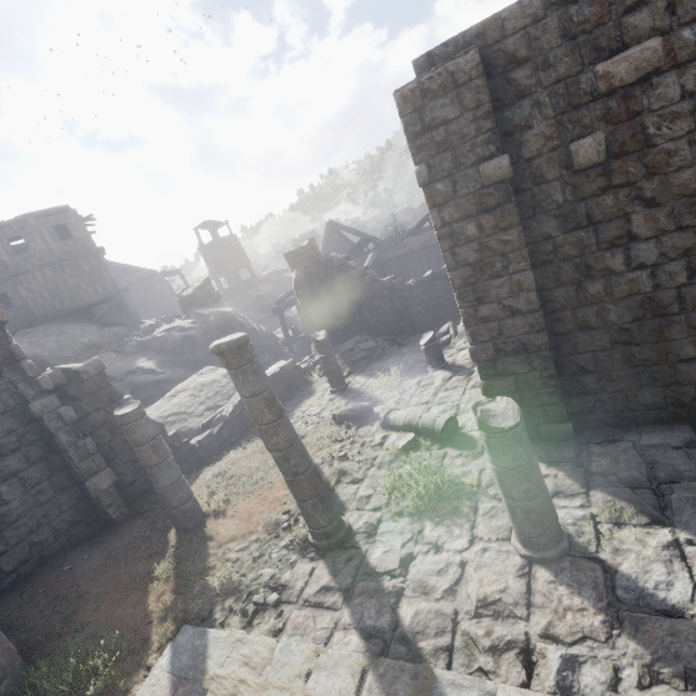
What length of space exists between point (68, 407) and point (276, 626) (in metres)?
6.64

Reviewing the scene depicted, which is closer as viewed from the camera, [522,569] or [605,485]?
[522,569]

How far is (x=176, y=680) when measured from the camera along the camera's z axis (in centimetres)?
533

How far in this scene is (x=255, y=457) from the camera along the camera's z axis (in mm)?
11268

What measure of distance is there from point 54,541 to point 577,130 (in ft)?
40.8

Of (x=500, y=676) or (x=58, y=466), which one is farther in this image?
(x=58, y=466)

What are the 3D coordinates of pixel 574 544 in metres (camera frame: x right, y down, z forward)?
(2.99, 2.58, 5.26)

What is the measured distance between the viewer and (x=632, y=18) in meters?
5.01

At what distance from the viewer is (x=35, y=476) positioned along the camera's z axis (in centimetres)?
873

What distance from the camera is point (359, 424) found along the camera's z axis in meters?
11.4

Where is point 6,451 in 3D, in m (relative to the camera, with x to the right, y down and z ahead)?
(-7.03, 2.13, 8.42)

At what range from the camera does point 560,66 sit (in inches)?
215

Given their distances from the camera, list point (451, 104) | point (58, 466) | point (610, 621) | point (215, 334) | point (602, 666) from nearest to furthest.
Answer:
1. point (602, 666)
2. point (610, 621)
3. point (451, 104)
4. point (58, 466)
5. point (215, 334)

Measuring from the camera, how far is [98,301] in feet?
83.8

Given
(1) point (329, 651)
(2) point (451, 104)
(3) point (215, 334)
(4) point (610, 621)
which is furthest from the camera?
(3) point (215, 334)

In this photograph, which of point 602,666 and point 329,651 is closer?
point 602,666

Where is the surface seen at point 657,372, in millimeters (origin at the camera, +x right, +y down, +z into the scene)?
(5084, 405, 6465)

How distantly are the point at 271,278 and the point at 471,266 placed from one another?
124 ft

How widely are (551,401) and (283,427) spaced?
4.73 metres

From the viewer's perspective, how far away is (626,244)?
592 cm

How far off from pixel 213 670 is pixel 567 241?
7.80 metres

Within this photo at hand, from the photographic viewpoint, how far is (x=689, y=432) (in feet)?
20.8

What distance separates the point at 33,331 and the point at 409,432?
23806 mm
